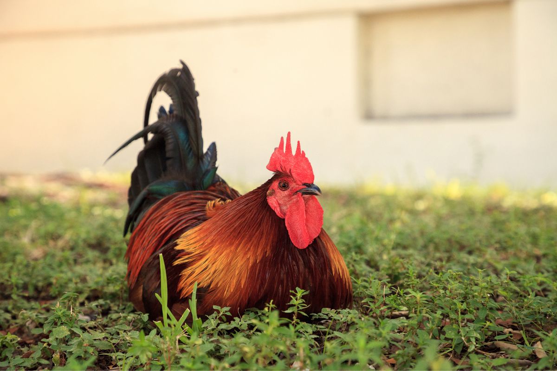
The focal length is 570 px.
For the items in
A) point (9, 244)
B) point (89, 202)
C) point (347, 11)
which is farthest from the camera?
point (347, 11)

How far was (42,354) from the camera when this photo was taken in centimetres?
252

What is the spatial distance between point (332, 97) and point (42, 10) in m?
5.36

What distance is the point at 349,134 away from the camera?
342 inches

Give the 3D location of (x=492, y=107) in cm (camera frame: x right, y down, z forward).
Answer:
(312, -114, 834)

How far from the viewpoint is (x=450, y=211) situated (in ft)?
19.4

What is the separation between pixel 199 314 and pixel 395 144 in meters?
6.47

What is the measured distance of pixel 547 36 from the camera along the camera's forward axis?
766 cm

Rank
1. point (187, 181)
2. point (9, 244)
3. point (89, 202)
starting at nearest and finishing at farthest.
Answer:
point (187, 181) → point (9, 244) → point (89, 202)

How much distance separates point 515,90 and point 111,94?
649cm

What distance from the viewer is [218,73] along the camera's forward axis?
922 cm

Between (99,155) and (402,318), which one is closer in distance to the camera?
(402,318)

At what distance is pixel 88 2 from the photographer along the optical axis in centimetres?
969

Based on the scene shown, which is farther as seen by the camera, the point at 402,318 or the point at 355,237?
the point at 355,237

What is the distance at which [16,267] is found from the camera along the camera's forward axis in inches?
142

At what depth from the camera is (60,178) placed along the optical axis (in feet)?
28.7

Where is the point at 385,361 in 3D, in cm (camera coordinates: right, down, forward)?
(41, 67, 217)

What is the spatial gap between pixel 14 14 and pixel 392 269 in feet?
30.9

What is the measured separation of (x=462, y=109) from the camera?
845 cm

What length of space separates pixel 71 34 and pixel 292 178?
348 inches

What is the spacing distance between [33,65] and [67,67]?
2.33ft

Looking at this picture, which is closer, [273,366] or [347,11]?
[273,366]

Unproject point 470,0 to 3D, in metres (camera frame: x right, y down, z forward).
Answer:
(2.66, -2.57, 7.94)
